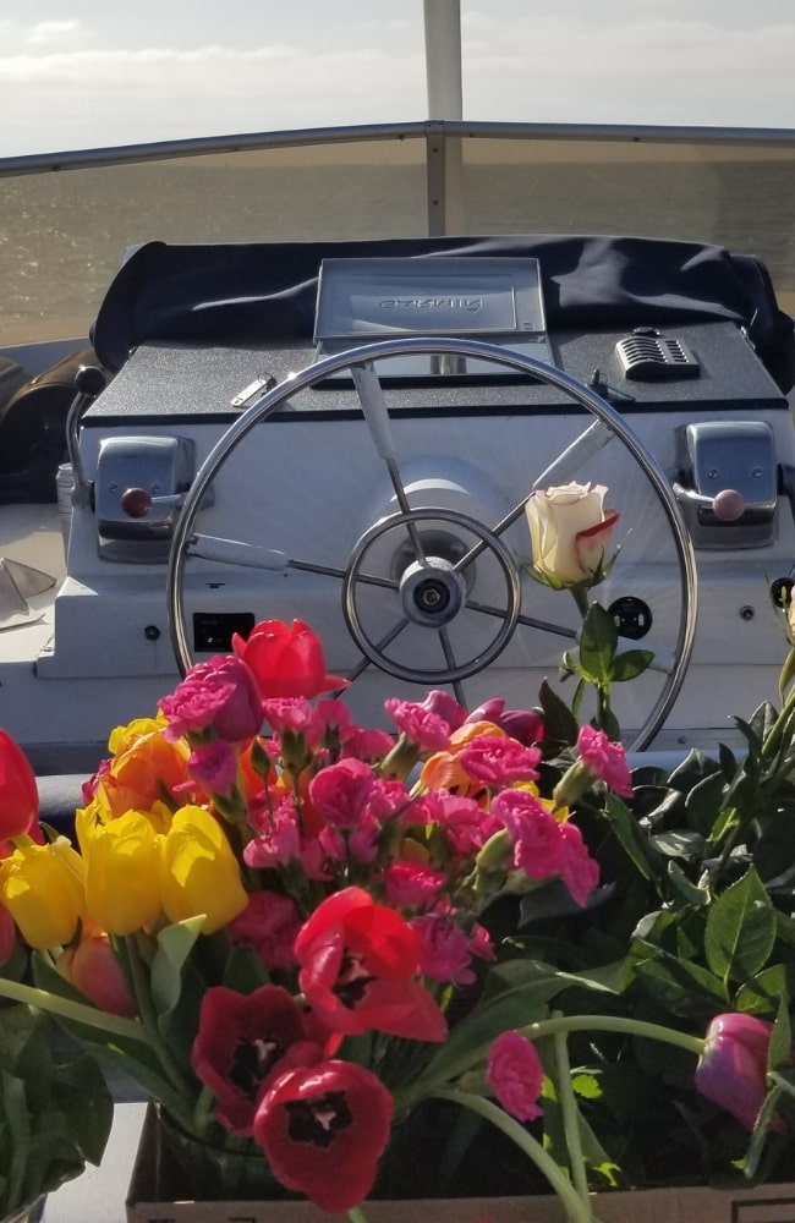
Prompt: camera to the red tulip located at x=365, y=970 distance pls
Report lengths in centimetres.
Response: 104.4 cm.

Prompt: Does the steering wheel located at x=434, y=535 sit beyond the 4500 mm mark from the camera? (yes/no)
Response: No.

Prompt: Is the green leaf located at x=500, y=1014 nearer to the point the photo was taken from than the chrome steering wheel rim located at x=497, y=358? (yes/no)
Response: Yes.

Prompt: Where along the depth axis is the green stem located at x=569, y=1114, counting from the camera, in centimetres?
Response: 112.9 cm.

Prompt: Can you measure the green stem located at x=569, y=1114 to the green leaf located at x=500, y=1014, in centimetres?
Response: 6.4 cm.

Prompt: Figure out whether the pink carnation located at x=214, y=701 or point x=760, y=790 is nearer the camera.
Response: The pink carnation located at x=214, y=701.

